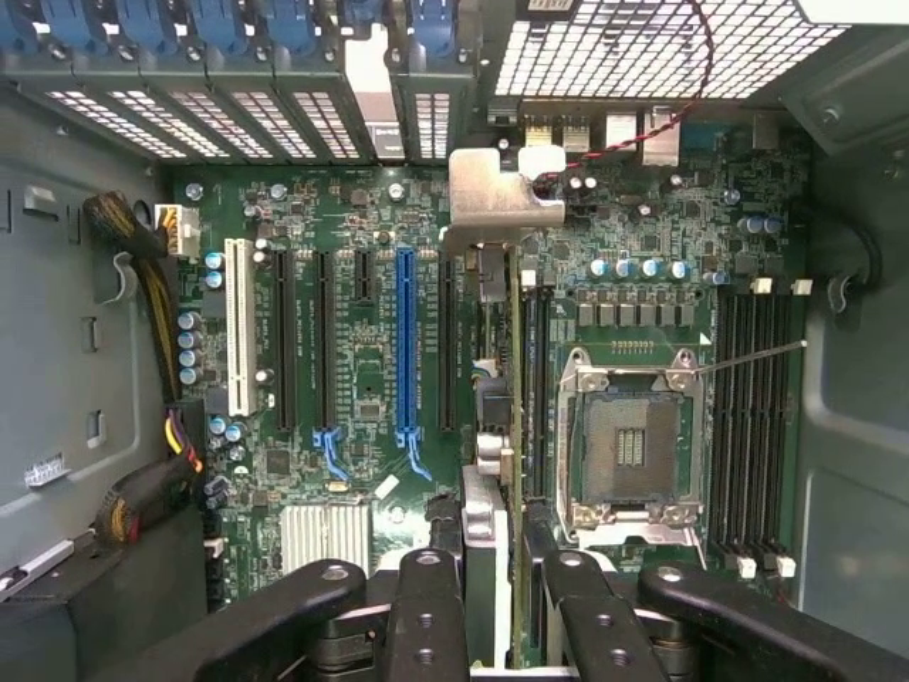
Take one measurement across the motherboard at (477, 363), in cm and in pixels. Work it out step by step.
Actual size ≈ 31.1 cm
Edge pixels: (184, 385), (792, 340)
Size in pixels = √((792 − 184)² + (385 − 340)²) = 610 px
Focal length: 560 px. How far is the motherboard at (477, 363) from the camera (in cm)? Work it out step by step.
Depth = focal length × actual size / size in pixels = 560 × 31.1 / 610 = 28.6 cm
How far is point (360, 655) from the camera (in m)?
0.096
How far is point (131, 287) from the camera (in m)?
0.237
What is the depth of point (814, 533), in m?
0.283
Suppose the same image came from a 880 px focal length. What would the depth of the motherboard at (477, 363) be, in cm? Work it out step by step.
Depth = focal length × actual size / size in pixels = 880 × 31.1 / 610 = 44.9 cm
